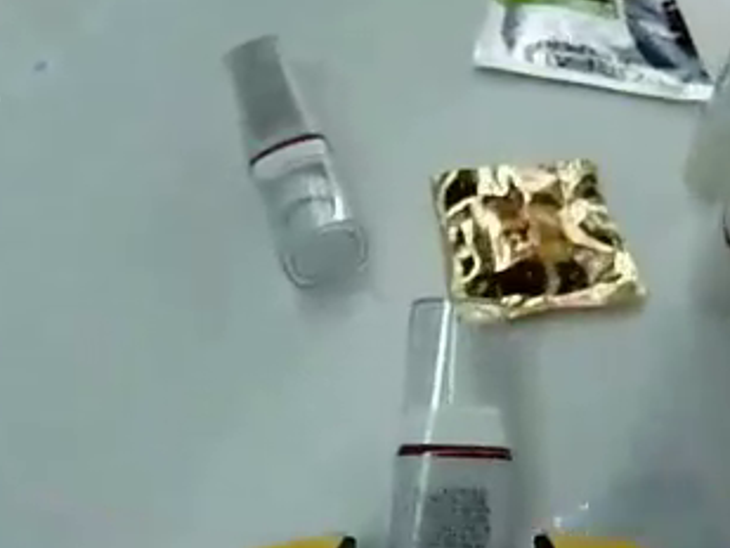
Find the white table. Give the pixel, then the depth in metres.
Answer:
(27,334), 0.179 metres

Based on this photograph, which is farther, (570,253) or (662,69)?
(662,69)

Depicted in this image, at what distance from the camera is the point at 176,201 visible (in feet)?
0.651

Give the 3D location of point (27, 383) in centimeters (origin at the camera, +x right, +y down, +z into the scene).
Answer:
(-14.0, 4.0, 16.7)

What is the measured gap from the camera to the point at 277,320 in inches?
6.40

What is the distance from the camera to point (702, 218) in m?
0.158

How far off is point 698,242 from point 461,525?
13.4 centimetres

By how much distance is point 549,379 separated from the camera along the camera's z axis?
13.9cm

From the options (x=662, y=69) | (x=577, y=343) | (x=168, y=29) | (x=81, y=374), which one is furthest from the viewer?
(x=168, y=29)

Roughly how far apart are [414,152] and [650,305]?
10.4 centimetres

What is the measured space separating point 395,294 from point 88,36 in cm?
33.5

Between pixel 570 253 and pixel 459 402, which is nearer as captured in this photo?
pixel 459 402

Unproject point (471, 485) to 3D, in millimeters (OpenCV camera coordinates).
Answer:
(23, 47, 103)

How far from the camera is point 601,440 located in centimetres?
12.7

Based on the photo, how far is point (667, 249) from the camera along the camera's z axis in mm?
154

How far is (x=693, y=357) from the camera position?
133mm

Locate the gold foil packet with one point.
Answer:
[537,235]

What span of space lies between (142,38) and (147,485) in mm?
278

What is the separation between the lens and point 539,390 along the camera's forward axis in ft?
0.451
